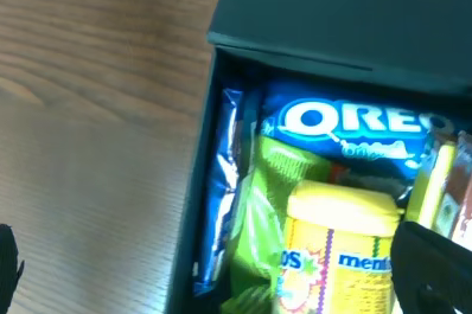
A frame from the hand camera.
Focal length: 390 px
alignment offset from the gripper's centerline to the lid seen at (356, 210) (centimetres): 7.6 right / 4.8 down
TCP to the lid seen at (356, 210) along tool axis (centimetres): 7.7
